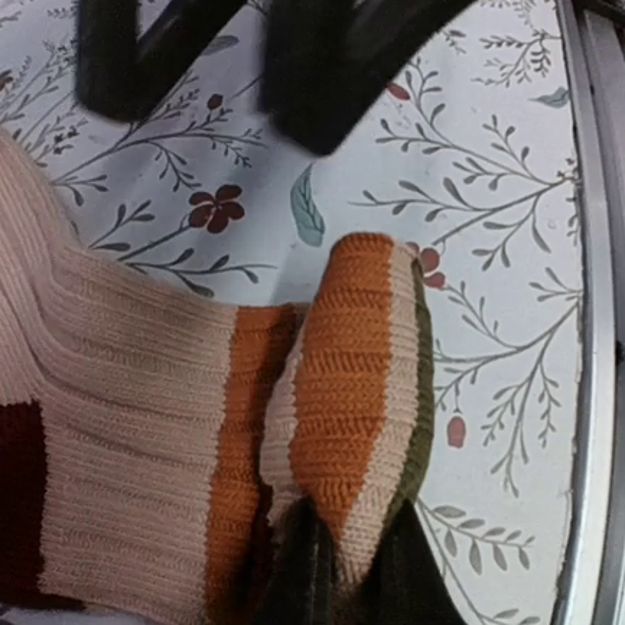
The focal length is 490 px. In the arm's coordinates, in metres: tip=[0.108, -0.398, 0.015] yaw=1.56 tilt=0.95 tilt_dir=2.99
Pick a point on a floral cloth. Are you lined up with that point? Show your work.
Floral cloth: at (456, 166)
Spot straight below the gripper: (356, 520)
Gap right in the image ≈ 0.039 m
Gap up in the image ≈ 0.113 m
Image right, in the arm's axes = (cos(yaw), sin(yaw)) = (cos(1.56), sin(1.56)) = (0.011, 1.000)
Image up, in the arm's axes = (-sin(yaw), cos(yaw)) = (-1.000, 0.011)
Move = gap right × image right + gap up × image up = 0.039 × (0.011, 1.000) + 0.113 × (-1.000, 0.011) = (-0.113, 0.040) m
New position = tip + move = (0.108, -0.398) + (-0.113, 0.040) = (-0.005, -0.358) m
Length of the move = √((-0.113)² + 0.040²) = 0.120 m
Lined up (within 0.02 m)? 0.120 ≥ 0.02, so no
